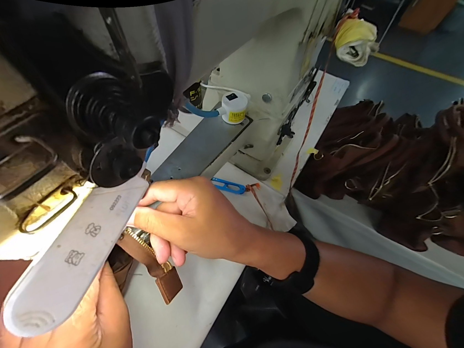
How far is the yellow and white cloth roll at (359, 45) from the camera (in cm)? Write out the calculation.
Endpoints: (356, 18), (356, 67)
Actual size ≈ 5.1 cm
Apparent size = 67 - 18 = 49 px
Focal length ≈ 200 px
Distance = focal length × actual size / apparent size = 200 × 5.1 / 49 = 20.8 cm
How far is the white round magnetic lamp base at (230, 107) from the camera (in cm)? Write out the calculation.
Endpoints: (232, 91), (232, 124)
Actual size ≈ 4.9 cm
Apparent size = 124 - 91 = 33 px
Distance = focal length × actual size / apparent size = 200 × 4.9 / 33 = 29.7 cm
